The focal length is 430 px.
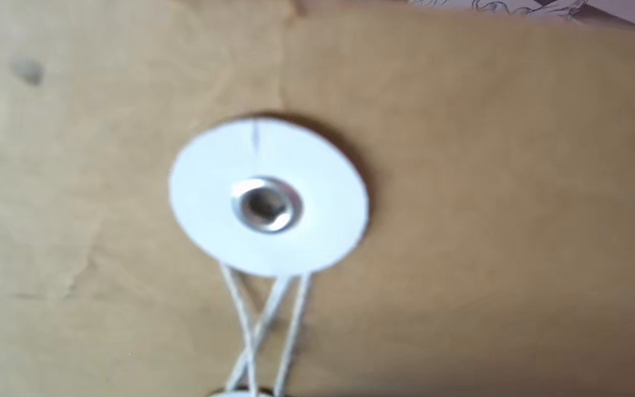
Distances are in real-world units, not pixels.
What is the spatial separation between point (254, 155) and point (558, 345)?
0.183 feet

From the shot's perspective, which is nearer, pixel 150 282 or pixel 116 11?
pixel 116 11

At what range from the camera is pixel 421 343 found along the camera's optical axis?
73 mm

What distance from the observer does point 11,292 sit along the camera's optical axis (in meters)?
0.072

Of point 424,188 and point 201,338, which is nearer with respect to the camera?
point 424,188

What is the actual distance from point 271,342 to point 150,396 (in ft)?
0.126

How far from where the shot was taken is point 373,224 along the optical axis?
2.28 inches

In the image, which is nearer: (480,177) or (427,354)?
(480,177)

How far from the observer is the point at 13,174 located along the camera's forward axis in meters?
0.054

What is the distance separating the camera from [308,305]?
0.226 ft

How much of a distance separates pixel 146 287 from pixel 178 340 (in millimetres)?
15

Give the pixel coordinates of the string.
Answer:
[250,347]

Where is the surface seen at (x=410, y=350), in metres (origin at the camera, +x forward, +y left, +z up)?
(0.075, -0.015, -0.024)

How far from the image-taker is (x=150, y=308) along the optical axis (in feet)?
0.239

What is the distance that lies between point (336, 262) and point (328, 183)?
0.049 feet

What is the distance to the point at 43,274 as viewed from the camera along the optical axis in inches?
2.68

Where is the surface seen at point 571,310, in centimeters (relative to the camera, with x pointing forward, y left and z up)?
(6.5, -3.6, -1.5)

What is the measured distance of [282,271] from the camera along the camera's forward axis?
6.1 centimetres
